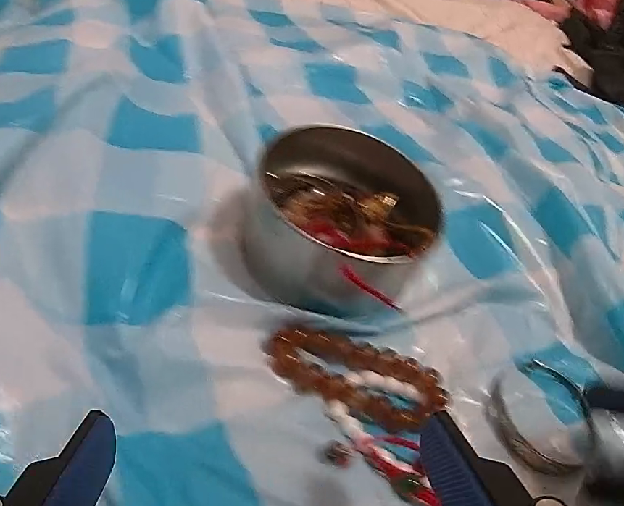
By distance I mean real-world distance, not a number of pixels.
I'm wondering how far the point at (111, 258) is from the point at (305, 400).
Roughly 4.3 inches
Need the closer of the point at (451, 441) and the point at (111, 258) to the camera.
The point at (451, 441)
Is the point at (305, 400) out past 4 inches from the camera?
Yes
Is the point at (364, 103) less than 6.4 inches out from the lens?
No
